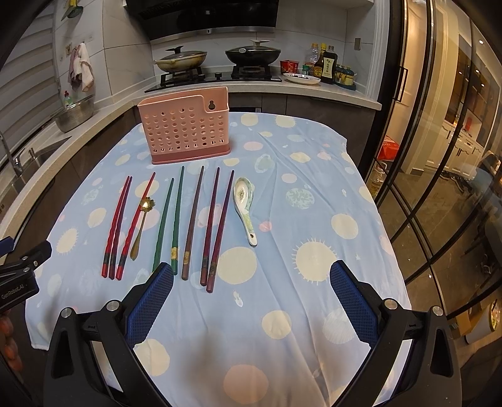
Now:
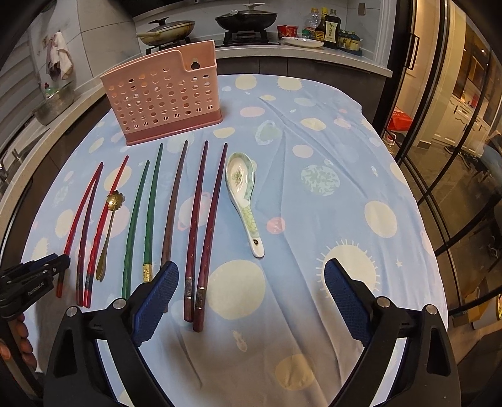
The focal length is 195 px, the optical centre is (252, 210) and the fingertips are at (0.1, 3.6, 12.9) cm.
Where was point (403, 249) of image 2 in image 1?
[363, 248]
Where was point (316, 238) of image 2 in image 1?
[293, 235]
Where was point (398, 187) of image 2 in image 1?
[364, 204]
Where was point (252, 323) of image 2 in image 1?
[246, 287]
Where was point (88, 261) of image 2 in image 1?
[123, 246]
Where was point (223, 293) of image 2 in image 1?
[227, 267]
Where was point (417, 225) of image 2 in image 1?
[377, 232]
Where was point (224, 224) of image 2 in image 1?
[230, 224]
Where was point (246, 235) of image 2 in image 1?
[245, 231]
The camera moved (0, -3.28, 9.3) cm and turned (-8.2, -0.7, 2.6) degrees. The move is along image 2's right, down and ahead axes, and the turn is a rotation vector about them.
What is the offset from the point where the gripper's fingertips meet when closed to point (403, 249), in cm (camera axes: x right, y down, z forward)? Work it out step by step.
Match in image 1: (363, 248)
Lens distortion: too large to triangulate
Estimated depth ≈ 17.1 cm
Right of the camera ≈ 17.6 cm
Down from the camera ≈ 4.6 cm
From the fingertips = (right, down, depth) - fingertips = (17.6, 4.6, 17.1) - (0.1, 3.6, 12.9) = (17.5, 1.0, 4.2) cm
Between the fingers? no
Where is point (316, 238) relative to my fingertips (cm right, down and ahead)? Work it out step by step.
Match in image 1: (293, 235)
Lens distortion: small
Corrected for the turn = (293, 235) rotated by (8.2, 0.7, -2.6) degrees = (296, 205)
Parallax in y = 205 - 238 = -33 px
Pixels from centre = 205 - 210 = -5 px
Depth = (focal length × move down - pixels from centre × move ahead) / parallax = (195 × (-3.28) - (-5) × 9.3) / (-33) = (-639.6 - (-46.5)) / (-33) = -593.1 / (-33) = 18.0 cm
Right of the camera ≈ 6.2 cm
Down from the camera ≈ 2.7 cm
From the fingertips = (right, down, depth) - fingertips = (6.2, 2.7, 18.0) - (0.1, 3.6, 12.9) = (6.1, -0.9, 5.1) cm
Between the fingers? no
